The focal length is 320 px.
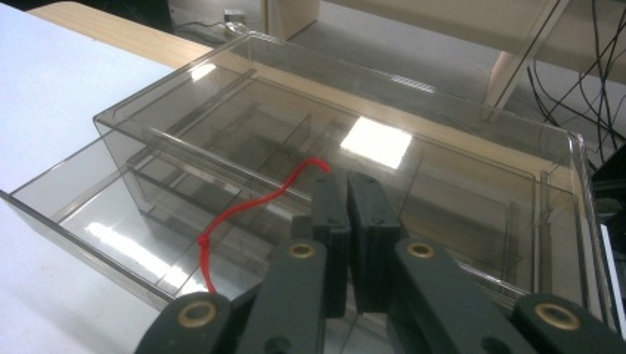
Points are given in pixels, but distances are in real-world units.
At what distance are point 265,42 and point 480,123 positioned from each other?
0.507ft

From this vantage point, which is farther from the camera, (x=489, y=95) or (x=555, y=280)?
(x=489, y=95)

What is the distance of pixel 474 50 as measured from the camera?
191.1 centimetres

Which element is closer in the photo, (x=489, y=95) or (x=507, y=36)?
(x=507, y=36)

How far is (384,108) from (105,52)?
1.191 ft

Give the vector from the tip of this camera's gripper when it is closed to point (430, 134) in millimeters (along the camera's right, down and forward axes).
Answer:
(69, -34, 99)

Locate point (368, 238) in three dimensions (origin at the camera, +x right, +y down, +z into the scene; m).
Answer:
(0.013, 0.014, 0.074)

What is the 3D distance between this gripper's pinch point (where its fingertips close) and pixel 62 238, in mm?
107

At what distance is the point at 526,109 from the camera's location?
1.553 m

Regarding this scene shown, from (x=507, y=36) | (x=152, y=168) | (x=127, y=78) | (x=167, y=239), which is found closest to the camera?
(x=152, y=168)

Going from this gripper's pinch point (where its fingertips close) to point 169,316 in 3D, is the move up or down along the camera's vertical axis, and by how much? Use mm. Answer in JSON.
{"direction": "down", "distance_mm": 17}

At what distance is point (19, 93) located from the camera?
327mm

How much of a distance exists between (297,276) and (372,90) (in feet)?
0.582

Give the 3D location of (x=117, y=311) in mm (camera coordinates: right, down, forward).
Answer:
(-121, 84, 198)

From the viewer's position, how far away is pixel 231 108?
0.221 metres

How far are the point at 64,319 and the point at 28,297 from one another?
30 millimetres

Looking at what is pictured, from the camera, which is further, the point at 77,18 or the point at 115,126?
the point at 77,18

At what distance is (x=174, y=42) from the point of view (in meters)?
0.451

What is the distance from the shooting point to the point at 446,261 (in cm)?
6.5

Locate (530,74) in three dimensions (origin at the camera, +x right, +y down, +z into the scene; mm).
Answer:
(1200, -563, 1751)

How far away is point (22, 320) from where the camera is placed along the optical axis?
19.1 centimetres

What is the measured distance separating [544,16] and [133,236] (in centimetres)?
146.0

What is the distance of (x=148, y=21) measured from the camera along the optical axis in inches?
45.14

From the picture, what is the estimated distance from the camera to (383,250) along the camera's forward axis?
75 millimetres

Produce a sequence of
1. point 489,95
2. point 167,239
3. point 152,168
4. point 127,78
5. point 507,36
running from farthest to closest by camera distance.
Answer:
1. point 489,95
2. point 507,36
3. point 127,78
4. point 167,239
5. point 152,168

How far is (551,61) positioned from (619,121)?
0.609m

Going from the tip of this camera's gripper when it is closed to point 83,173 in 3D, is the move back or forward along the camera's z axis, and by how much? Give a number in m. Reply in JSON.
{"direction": "forward", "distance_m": 0.041}
